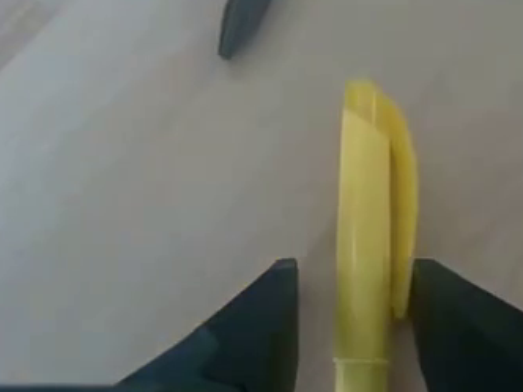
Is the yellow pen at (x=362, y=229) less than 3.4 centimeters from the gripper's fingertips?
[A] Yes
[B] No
A
